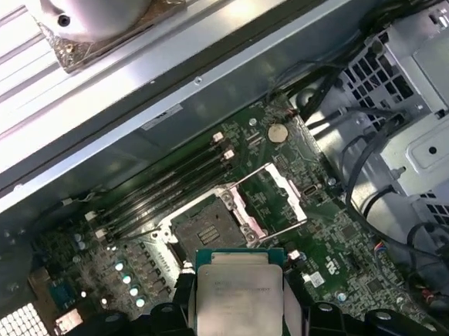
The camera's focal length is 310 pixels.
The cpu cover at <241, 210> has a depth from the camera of 0.303 m.
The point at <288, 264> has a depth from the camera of 0.296 m.
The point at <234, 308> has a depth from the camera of 0.151 m.
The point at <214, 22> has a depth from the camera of 0.352 m.
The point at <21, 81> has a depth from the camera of 0.347 m.
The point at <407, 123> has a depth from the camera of 0.248 m.
